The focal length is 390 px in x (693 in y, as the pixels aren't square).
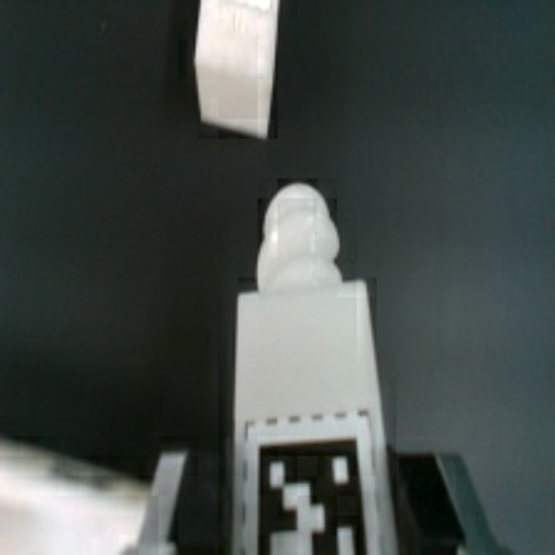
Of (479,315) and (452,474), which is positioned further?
(479,315)

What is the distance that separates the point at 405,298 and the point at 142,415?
119 mm

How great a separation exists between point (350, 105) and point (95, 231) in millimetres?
120

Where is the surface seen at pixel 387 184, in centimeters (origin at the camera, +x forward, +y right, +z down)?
(18.7, 5.1, -2.4)

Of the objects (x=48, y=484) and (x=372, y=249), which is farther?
(x=372, y=249)

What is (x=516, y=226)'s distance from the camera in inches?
7.57

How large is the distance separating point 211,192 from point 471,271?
0.12 m

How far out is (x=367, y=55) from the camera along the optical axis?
19.4 cm

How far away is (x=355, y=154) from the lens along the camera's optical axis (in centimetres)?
18.6

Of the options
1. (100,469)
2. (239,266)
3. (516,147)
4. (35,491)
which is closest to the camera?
(35,491)

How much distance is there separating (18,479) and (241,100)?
110 millimetres

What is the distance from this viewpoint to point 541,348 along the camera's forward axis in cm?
18.6

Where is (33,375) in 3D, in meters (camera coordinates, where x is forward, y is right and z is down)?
(0.157, -0.099, 0.023)

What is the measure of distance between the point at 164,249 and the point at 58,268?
0.141 feet

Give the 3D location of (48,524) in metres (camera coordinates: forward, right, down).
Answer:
(0.139, -0.083, 0.050)

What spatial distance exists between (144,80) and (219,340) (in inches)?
2.95

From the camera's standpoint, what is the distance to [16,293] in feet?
0.53

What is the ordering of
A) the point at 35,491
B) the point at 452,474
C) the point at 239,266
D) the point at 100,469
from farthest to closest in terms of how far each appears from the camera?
the point at 239,266, the point at 100,469, the point at 35,491, the point at 452,474

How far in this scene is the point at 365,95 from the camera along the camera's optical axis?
0.19 metres

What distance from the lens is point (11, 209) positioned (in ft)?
0.54

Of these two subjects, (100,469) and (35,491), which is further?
(100,469)

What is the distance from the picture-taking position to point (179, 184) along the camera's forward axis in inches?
6.85

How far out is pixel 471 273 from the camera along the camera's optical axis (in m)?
0.19
